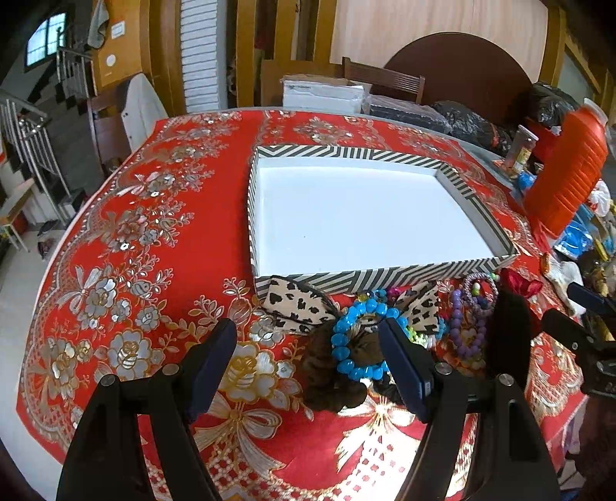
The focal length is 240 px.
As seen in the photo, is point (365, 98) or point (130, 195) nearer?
point (130, 195)

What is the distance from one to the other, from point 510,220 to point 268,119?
0.582 meters

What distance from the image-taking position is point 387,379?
15.5cm

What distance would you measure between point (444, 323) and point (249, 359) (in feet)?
0.558

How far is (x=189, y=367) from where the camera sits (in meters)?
0.070

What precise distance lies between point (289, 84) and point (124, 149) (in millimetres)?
897

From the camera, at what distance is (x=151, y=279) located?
20.2cm

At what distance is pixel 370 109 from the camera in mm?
624

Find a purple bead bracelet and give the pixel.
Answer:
(468, 332)

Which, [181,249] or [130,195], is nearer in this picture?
[181,249]

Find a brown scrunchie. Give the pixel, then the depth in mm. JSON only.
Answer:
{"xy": [331, 382], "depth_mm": 139}

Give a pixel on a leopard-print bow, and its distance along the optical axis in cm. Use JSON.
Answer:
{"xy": [295, 308], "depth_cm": 16.3}

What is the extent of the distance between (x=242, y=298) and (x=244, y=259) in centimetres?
4.4

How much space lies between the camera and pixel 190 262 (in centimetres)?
22.0

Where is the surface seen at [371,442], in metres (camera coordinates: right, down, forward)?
(0.046, 0.135, 0.131)

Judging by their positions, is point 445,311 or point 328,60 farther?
point 328,60

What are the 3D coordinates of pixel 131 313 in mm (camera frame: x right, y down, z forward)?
(-169, 52, 175)

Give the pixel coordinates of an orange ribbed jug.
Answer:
(566,170)

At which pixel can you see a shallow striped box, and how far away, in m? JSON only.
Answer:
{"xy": [330, 281], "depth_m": 0.185}

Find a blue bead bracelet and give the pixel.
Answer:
[356,339]

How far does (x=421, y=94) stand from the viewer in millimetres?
802

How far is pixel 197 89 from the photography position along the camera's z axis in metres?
0.845

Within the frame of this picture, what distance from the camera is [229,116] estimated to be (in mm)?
491
